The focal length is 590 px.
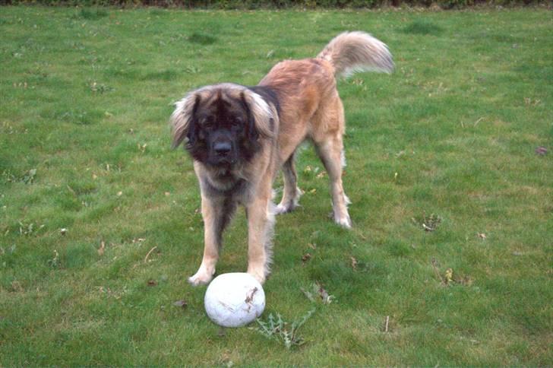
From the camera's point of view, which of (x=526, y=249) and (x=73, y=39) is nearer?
(x=526, y=249)

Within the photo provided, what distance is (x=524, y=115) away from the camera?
29.5ft

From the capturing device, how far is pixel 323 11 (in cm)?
2062

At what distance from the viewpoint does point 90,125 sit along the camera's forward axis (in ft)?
28.8

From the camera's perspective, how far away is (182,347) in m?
3.96

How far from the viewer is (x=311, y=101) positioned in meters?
5.79

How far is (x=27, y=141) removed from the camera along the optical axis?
7953mm

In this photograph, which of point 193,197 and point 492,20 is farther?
point 492,20

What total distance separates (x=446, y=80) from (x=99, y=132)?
6391 mm

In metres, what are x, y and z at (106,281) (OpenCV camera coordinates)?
(-1.39, 0.80, 4.82)

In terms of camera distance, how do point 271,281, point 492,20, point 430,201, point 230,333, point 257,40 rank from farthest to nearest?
point 492,20 > point 257,40 > point 430,201 > point 271,281 > point 230,333

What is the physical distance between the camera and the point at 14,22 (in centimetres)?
1703

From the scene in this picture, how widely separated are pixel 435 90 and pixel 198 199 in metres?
5.66

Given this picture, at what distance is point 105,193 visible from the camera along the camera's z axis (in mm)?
6586

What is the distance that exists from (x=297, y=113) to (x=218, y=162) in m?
1.39

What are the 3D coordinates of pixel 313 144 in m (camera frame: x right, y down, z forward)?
(0.39, -0.42, 6.15)

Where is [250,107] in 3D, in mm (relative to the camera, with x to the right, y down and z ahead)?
(-205, -596, 4590)

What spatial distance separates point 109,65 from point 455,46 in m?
7.98

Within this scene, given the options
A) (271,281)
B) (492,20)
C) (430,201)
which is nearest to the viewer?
(271,281)

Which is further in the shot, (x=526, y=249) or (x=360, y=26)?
(x=360, y=26)

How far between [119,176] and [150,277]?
250cm

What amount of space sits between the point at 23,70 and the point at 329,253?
8.86 m

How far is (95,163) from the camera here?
24.4 feet
